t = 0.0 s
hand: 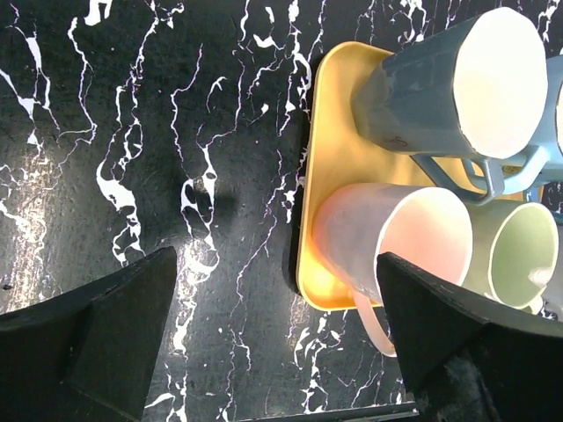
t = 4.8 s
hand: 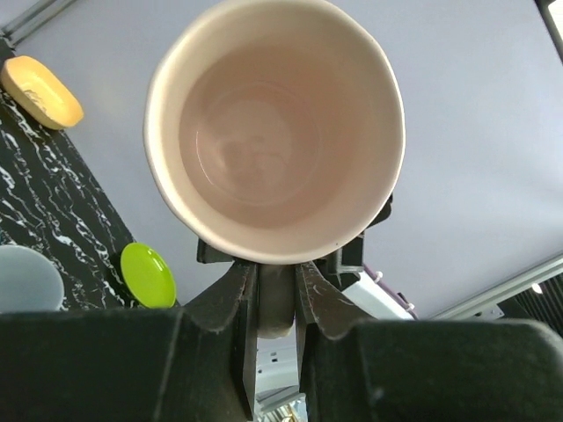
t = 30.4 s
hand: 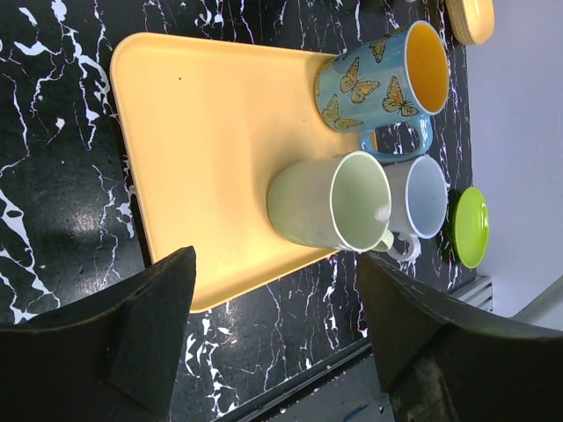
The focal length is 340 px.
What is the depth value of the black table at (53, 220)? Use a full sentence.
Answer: The distance between the lens and the black table at (53, 220) is 226 mm.
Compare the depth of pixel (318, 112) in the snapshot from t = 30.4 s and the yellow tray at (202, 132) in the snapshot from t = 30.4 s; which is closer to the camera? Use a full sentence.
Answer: Looking at pixel (318, 112) in the snapshot from t = 30.4 s and the yellow tray at (202, 132) in the snapshot from t = 30.4 s, what sits nearer the lens is the yellow tray at (202, 132) in the snapshot from t = 30.4 s.
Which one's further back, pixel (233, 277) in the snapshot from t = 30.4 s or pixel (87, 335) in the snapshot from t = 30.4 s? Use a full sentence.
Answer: Of pixel (233, 277) in the snapshot from t = 30.4 s and pixel (87, 335) in the snapshot from t = 30.4 s, the one farther from the camera is pixel (233, 277) in the snapshot from t = 30.4 s.
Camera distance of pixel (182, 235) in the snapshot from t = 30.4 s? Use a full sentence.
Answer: The photo places pixel (182, 235) in the snapshot from t = 30.4 s at a depth of 283 mm.
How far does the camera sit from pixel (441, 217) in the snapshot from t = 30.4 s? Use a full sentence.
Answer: In camera coordinates, pixel (441, 217) in the snapshot from t = 30.4 s has a depth of 379 mm.
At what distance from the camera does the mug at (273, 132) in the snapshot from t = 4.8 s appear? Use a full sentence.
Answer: Seen from the camera, the mug at (273, 132) in the snapshot from t = 4.8 s lies at a depth of 147 mm.
